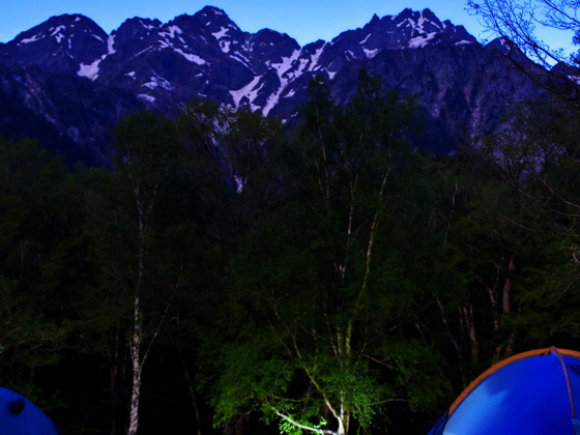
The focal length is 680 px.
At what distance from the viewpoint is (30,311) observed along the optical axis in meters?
24.0

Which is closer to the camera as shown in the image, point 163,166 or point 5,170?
point 163,166

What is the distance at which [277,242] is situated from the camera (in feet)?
70.8

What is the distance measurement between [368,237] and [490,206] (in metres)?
4.18

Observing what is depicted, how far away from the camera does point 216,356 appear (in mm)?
26837

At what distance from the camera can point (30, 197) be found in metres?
34.4

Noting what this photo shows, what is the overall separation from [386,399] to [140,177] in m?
11.8

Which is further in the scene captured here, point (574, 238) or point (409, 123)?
point (409, 123)

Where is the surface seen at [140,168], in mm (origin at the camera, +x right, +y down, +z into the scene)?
(-5581, -1837, 25410)

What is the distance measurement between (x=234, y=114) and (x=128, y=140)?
19.9 feet

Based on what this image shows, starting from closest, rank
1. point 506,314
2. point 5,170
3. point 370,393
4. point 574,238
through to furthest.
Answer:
point 574,238 < point 370,393 < point 506,314 < point 5,170

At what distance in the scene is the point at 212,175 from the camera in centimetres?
2872

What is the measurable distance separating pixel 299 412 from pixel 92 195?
46.6 ft

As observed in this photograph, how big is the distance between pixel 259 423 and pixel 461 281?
694 inches

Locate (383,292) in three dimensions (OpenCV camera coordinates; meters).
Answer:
(2.87, 2.29, 20.89)

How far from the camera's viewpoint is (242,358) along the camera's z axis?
2175 centimetres

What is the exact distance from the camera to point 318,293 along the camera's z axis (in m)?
22.0

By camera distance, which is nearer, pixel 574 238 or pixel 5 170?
pixel 574 238

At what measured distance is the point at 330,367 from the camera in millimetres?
20950

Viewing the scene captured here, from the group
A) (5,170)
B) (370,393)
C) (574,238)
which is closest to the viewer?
(574,238)

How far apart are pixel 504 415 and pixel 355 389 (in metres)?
9.47

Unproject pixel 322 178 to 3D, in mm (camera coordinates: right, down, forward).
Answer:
(1064, -1269, 22288)

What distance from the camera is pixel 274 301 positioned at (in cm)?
2148
